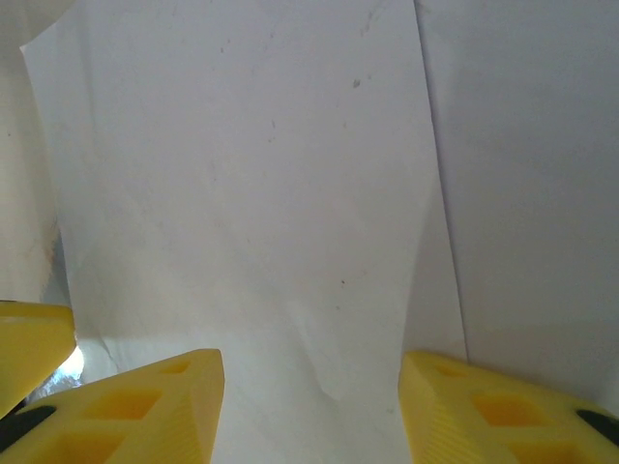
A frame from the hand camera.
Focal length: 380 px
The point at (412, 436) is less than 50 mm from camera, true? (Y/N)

N

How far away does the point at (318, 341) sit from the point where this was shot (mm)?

110 mm

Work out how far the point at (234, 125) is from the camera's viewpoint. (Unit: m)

0.121 m

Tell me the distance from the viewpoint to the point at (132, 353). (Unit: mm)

178 mm

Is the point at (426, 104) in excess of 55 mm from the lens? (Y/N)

Y

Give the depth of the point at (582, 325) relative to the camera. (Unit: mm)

71 mm

